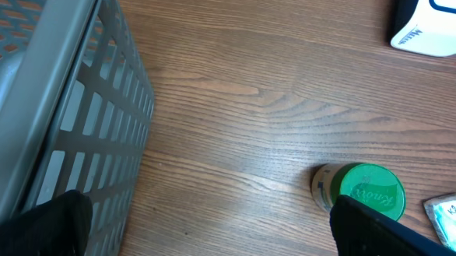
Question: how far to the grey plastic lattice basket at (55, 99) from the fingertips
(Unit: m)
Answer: Roughly 0.065 metres.

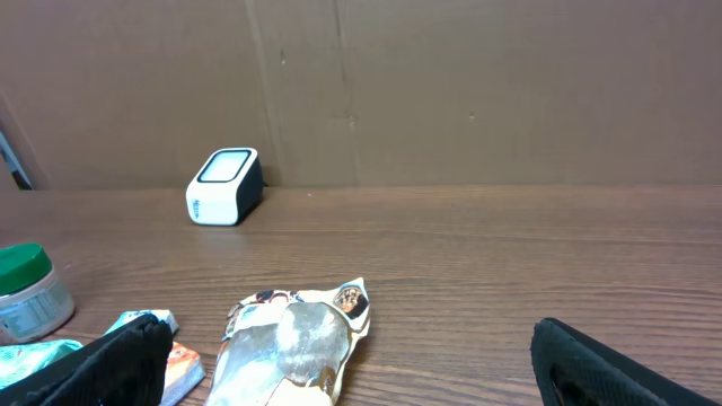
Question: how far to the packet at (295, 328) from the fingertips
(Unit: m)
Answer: Roughly 0.225 metres.

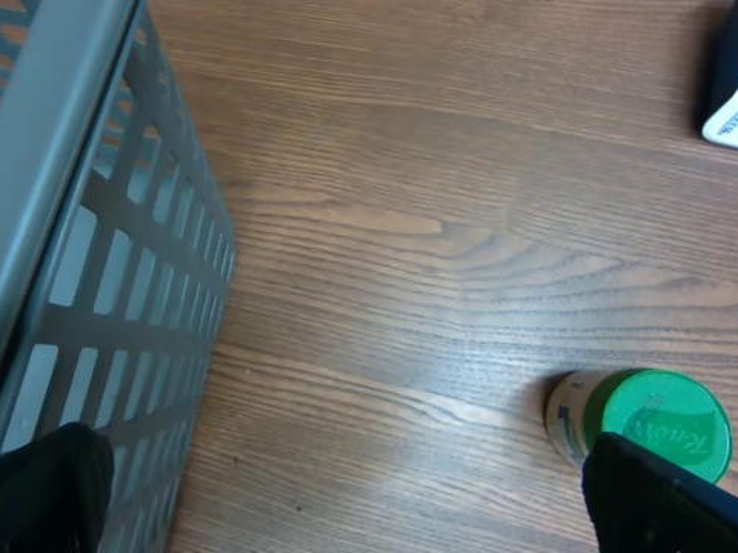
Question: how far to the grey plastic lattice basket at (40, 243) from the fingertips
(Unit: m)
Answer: Roughly 0.065 metres.

